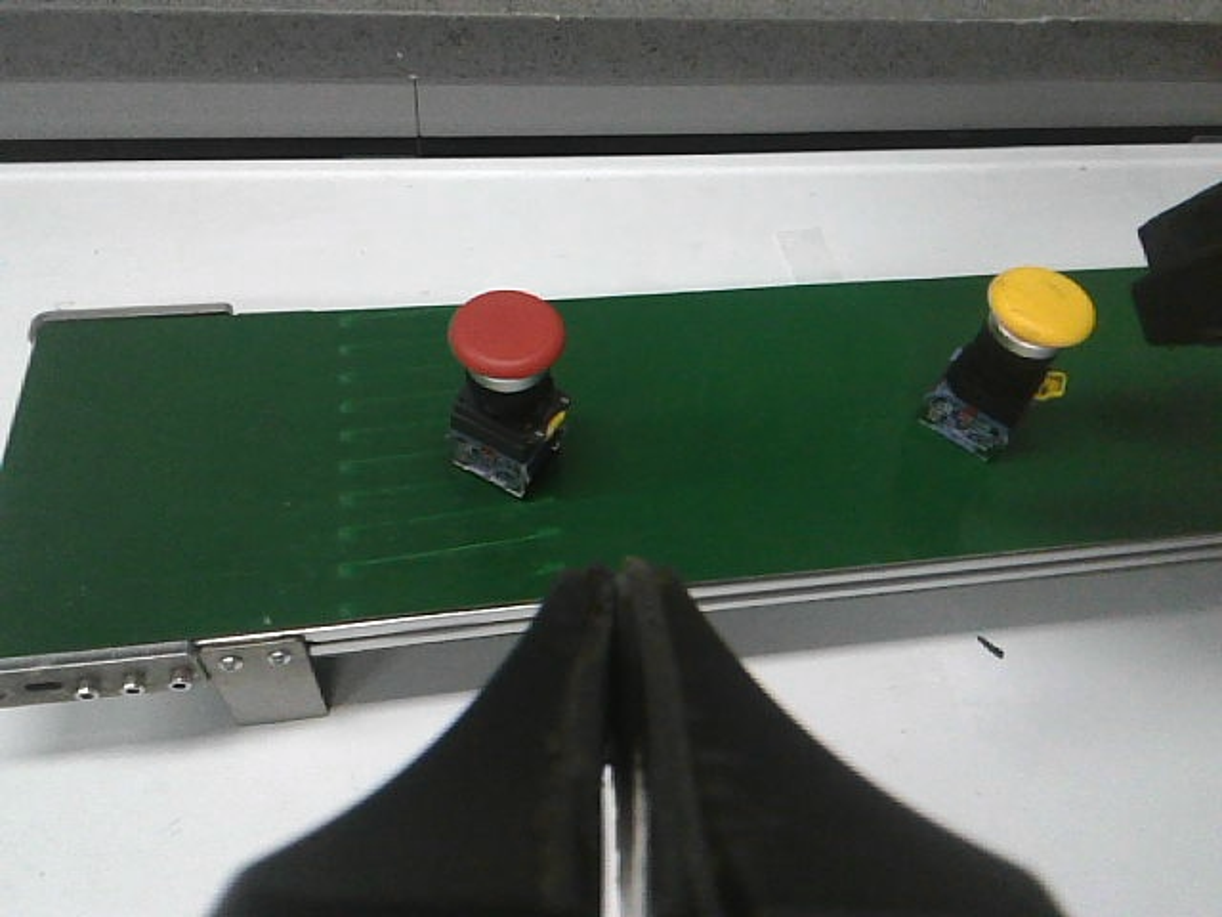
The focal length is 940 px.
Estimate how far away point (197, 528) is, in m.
0.336
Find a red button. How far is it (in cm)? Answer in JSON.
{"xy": [506, 335], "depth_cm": 32.1}
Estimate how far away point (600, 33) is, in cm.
52.5
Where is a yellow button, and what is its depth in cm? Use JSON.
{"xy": [1041, 306], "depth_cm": 34.6}
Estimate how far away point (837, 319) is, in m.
0.431
